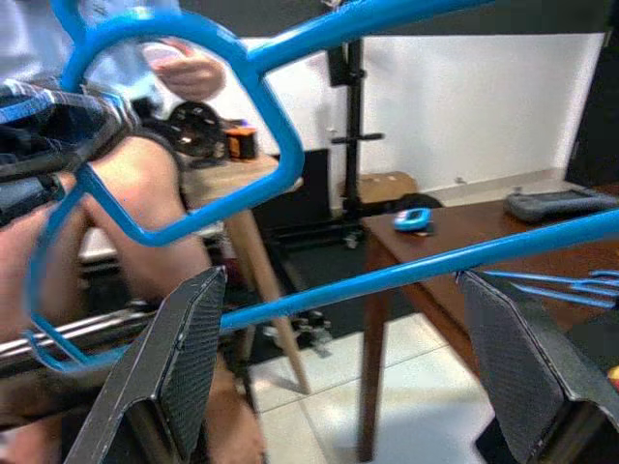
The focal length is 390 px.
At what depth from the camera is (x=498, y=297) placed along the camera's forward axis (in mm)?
91

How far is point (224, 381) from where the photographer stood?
756 millimetres

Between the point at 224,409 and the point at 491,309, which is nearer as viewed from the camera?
the point at 491,309

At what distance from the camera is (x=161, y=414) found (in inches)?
2.66

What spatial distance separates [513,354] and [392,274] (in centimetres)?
5.2

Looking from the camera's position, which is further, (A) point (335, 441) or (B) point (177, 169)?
(A) point (335, 441)

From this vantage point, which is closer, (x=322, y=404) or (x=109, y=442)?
(x=109, y=442)

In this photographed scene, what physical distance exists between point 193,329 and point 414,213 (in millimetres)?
709

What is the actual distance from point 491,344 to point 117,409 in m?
0.08

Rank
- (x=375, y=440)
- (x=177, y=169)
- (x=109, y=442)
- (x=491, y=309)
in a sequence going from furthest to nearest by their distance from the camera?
(x=375, y=440) → (x=177, y=169) → (x=491, y=309) → (x=109, y=442)

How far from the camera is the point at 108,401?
0.07 metres

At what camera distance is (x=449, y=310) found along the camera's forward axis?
506mm

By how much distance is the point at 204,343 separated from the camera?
88 mm

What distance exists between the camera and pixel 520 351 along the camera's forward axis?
0.08m

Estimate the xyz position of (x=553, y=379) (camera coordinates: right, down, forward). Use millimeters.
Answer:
(43, 27, 69)

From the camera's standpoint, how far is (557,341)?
0.07 m

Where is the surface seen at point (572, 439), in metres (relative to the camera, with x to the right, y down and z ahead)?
(0.045, 0.037, 0.068)

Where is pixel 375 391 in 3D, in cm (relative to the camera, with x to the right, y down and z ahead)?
(15.1, 37.2, 88.1)

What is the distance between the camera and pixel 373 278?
134 mm

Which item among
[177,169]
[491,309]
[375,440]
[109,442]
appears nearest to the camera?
[109,442]

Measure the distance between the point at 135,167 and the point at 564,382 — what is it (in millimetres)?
550
